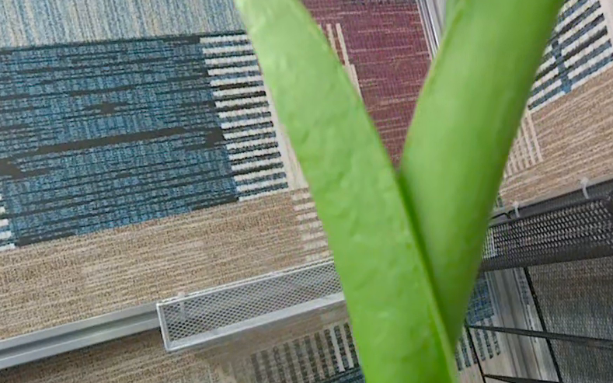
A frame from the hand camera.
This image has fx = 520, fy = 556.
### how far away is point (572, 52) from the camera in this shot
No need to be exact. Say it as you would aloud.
Sixty centimetres.

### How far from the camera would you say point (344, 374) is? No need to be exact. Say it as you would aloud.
Seventy-three centimetres.

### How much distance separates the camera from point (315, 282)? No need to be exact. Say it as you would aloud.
Seventy centimetres.

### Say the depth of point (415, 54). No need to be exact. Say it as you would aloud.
Eighty-five centimetres.

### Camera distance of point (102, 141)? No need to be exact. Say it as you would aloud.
Seventy-three centimetres.

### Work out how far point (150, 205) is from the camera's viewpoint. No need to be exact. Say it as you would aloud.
Seventy-three centimetres.

